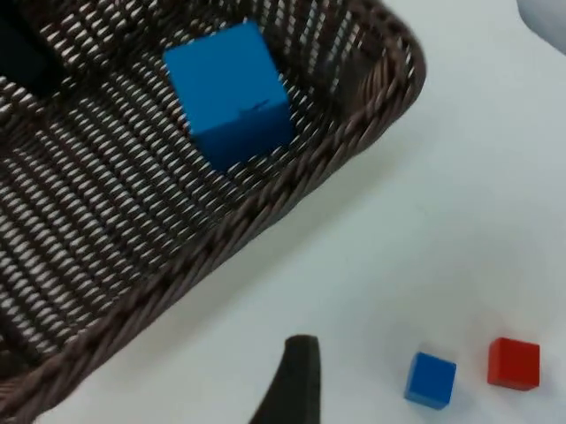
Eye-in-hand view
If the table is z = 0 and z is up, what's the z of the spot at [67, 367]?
0.171 metres
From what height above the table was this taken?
0.420 metres
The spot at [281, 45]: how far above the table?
0.042 metres
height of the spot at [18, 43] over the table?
0.204 metres
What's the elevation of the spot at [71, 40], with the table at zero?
0.027 metres
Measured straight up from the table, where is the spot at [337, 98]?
0.031 metres
